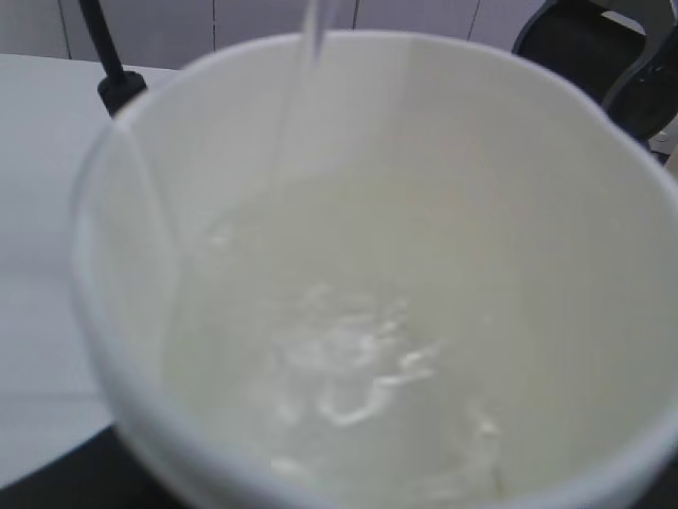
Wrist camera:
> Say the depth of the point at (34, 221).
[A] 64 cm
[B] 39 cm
[B] 39 cm
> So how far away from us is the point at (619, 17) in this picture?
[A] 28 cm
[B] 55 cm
[A] 28 cm
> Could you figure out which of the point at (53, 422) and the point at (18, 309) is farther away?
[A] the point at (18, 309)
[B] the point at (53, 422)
[A] the point at (18, 309)
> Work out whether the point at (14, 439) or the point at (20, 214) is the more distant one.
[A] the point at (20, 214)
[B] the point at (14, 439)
[A] the point at (20, 214)
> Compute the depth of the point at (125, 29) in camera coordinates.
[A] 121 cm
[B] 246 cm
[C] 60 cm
[A] 121 cm
